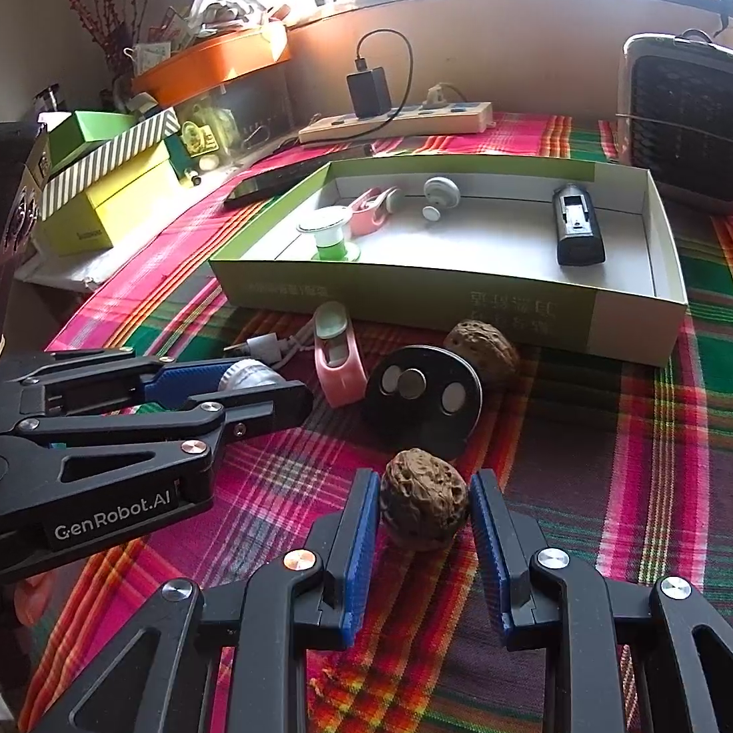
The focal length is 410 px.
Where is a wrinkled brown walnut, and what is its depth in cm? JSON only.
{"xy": [423, 497], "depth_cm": 10.9}
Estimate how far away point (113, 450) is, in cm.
8.1
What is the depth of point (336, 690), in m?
0.096
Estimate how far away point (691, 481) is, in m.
0.121
